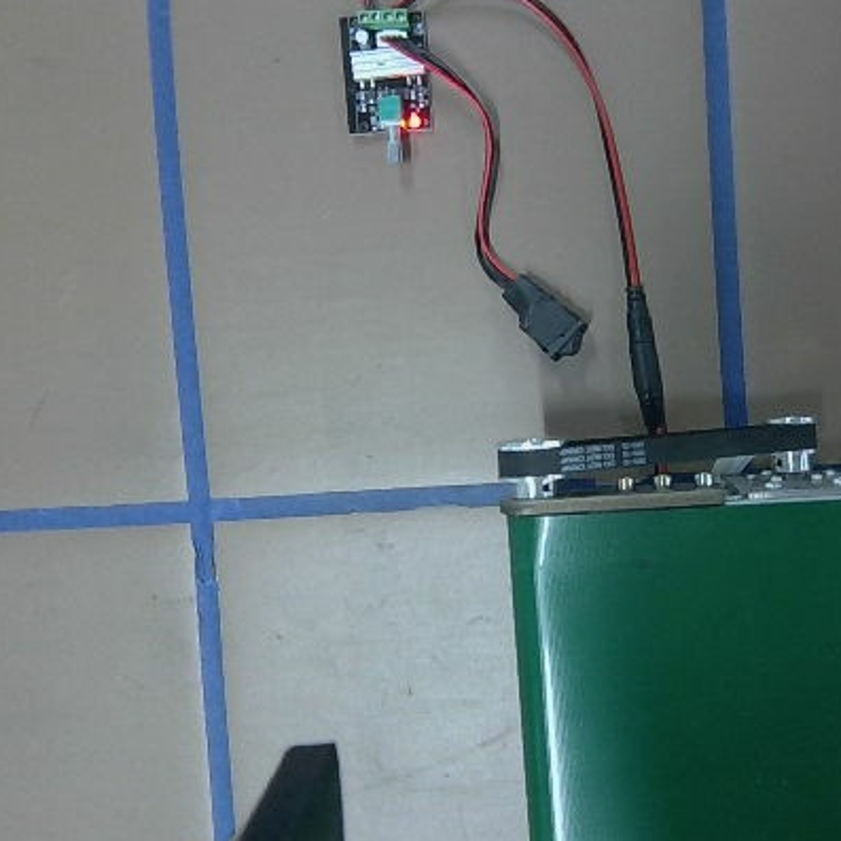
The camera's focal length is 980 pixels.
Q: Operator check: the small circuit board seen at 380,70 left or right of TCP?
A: left
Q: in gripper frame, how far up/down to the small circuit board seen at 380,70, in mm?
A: up 170
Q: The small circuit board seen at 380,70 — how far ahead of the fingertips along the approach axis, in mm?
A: 273
